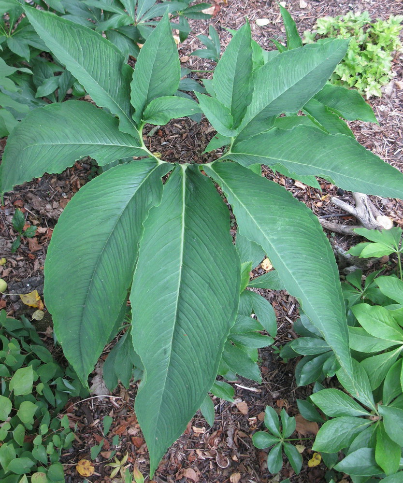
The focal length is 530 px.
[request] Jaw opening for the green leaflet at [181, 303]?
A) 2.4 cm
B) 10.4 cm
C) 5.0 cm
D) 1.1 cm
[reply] B
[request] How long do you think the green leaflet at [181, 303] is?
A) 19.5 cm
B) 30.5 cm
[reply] B
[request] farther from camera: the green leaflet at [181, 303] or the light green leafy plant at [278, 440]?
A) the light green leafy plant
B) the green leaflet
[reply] A
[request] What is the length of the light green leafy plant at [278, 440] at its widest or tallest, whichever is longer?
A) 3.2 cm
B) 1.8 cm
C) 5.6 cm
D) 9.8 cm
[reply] D
